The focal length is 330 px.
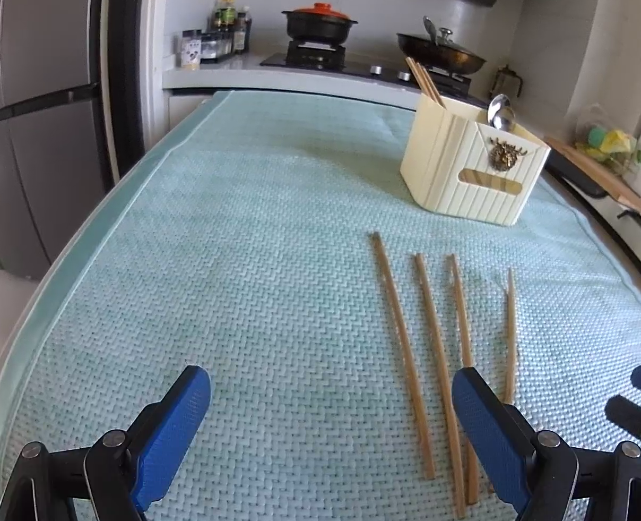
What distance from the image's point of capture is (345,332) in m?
0.23

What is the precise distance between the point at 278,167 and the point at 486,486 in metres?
0.41

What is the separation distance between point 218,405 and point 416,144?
37.5 centimetres

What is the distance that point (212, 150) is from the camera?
43.6 centimetres

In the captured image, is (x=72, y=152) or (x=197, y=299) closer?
(x=197, y=299)

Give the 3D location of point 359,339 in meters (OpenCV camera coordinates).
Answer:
(0.027, 0.055, 0.226)

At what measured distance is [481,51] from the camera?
110.4 centimetres

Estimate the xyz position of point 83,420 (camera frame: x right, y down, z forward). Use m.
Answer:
(-0.144, 0.092, 0.141)

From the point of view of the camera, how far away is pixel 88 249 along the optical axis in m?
0.25

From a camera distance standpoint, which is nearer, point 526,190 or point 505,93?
point 526,190

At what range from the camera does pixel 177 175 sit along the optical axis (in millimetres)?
371

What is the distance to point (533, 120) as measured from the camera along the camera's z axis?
1000mm

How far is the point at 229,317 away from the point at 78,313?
12.4cm

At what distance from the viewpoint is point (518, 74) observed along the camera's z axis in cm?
105.1

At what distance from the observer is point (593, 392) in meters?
0.20

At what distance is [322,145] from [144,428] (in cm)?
48.5

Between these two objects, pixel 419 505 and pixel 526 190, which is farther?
pixel 526 190

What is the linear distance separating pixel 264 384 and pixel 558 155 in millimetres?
851

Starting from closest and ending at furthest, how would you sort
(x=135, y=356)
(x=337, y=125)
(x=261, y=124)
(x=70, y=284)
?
1. (x=135, y=356)
2. (x=70, y=284)
3. (x=261, y=124)
4. (x=337, y=125)

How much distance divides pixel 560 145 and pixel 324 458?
891 mm

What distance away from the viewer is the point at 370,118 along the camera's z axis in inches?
26.31

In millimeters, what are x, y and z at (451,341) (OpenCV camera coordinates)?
(101, 61, 233)

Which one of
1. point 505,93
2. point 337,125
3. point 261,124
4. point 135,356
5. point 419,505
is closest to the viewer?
point 419,505
